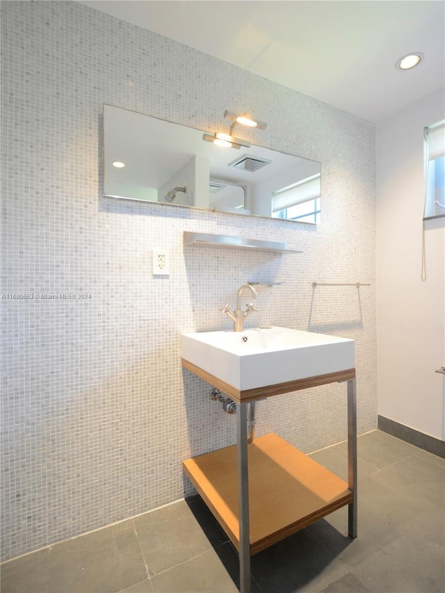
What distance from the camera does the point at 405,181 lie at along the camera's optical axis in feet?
7.17

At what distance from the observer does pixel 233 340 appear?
1.61 meters

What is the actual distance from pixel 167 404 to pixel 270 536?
2.40 feet

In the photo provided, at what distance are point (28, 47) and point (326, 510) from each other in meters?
2.37

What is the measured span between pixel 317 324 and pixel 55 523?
1.80 metres

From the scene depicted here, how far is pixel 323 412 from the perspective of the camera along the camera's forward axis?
212 cm

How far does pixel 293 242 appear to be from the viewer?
1.99m

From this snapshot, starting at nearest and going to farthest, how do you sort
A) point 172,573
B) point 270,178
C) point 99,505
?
point 172,573 → point 99,505 → point 270,178

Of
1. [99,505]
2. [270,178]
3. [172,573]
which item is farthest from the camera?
[270,178]

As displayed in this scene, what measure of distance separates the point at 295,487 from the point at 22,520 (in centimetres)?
122

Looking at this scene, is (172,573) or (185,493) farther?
(185,493)

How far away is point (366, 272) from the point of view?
235 cm

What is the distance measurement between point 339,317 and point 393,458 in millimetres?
988

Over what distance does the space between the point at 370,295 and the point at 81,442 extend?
220cm

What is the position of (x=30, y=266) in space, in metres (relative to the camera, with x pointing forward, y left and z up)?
(1.28, 0.83, 0.13)

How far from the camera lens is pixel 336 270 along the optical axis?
7.14 ft

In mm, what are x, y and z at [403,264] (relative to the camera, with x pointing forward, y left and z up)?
(2223, -1351, 239)

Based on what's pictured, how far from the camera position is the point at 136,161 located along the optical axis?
4.86ft

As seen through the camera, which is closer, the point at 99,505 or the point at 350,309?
the point at 99,505

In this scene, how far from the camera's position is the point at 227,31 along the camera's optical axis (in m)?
1.52

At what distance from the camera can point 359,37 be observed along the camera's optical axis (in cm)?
157

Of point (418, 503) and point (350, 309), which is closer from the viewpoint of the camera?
point (418, 503)

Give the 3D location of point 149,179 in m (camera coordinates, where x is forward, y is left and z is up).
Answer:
(1.51, 0.37, 0.60)
